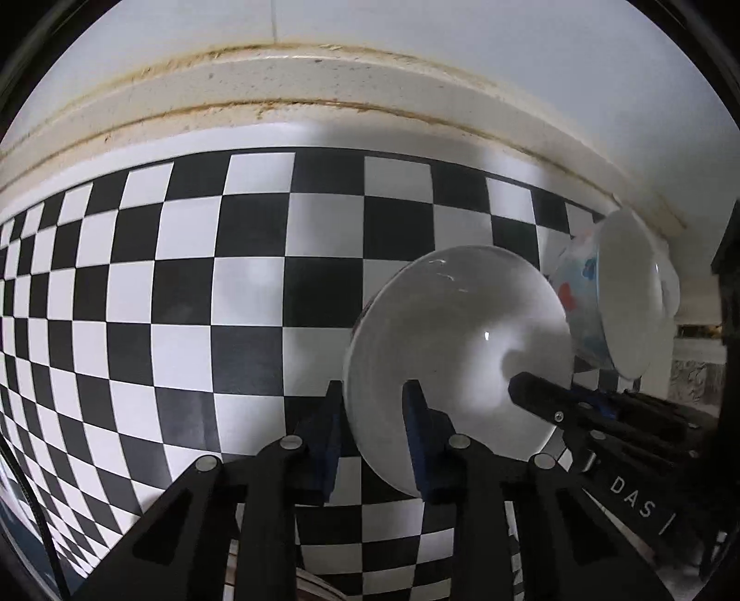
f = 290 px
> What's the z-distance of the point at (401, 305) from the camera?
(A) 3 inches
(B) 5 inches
B
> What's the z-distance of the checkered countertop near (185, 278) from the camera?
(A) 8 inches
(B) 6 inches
B
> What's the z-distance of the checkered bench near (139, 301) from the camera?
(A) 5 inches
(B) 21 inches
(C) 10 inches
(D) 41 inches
A
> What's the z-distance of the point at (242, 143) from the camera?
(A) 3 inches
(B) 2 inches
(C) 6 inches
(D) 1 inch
C
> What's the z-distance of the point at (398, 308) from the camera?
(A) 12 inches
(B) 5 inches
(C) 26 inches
B
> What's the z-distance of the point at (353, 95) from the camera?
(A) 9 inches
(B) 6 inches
B
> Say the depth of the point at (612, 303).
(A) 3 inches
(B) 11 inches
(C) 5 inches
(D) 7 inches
D
